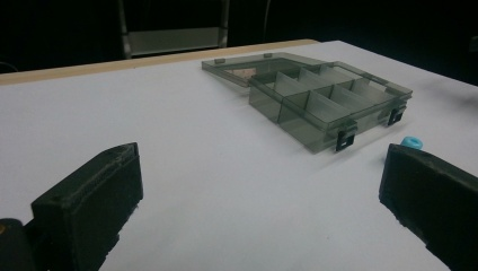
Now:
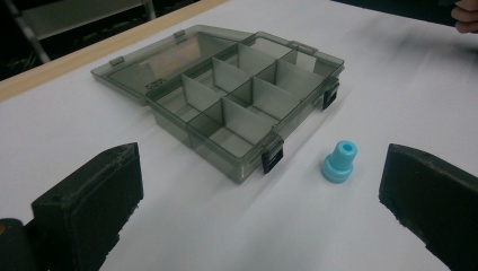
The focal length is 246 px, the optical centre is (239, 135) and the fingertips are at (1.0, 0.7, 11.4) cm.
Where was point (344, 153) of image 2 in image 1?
[411, 144]
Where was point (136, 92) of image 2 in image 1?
[240, 77]
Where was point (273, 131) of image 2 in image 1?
[350, 117]
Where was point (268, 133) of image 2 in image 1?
[348, 116]
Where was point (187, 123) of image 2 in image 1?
[285, 97]
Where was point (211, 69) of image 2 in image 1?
[296, 77]
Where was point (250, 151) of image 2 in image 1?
[335, 122]
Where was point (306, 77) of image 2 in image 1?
[378, 93]
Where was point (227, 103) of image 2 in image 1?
[313, 94]
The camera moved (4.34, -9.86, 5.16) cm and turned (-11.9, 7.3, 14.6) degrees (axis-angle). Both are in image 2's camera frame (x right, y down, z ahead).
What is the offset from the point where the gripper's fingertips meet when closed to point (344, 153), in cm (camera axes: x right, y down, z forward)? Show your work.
In image 1: (411, 144)
Lens distortion: small
Corrected for the turn = (411, 144) rotated by (11.9, -7.3, -14.6) degrees = (363, 56)
Shift in y = 56 - 153 = -97 px
Pixels from centre = 56 - 135 = -79 px
Depth = (focal length * move down - pixels from centre * move ahead) / shift = (246 * (-9.86) - (-79) * 5.16) / (-97) = (-2425.56 - (-407.64)) / (-97) = -2017.92 / (-97) = 20.8 cm
Right of the camera = (x - centre x) * depth / focal length = (344 - 239) * 20.8 / 246 = 8.9 cm
Down from the camera = (y - centre y) * depth / focal length = (153 - 135) * 20.8 / 246 = 1.5 cm
From the fingertips = (right, down, depth) - fingertips = (8.9, 1.5, 20.8) - (1.0, 0.7, 11.4) = (7.9, 0.8, 9.4) cm
Between the fingers? no
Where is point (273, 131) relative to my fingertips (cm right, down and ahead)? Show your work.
In image 1: (350, 117)
Lens distortion: small
Corrected for the turn = (350, 117) rotated by (11.9, -7.3, -14.6) degrees = (304, 43)
Shift in y = 43 - 131 = -88 px
Pixels from centre = 43 - 135 = -92 px
Depth = (focal length * move down - pixels from centre * move ahead) / shift = (246 * (-9.86) - (-92) * 5.16) / (-88) = (-2425.56 - (-474.72)) / (-88) = -1950.84 / (-88) = 22.2 cm
Right of the camera = (x - centre x) * depth / focal length = (273 - 239) * 22.2 / 246 = 3.1 cm
Down from the camera = (y - centre y) * depth / focal length = (131 - 135) * 22.2 / 246 = -0.4 cm
From the fingertips = (right, down, depth) - fingertips = (3.1, -0.4, 22.2) - (1.0, 0.7, 11.4) = (2.1, -1.1, 10.8) cm
Between the fingers? no
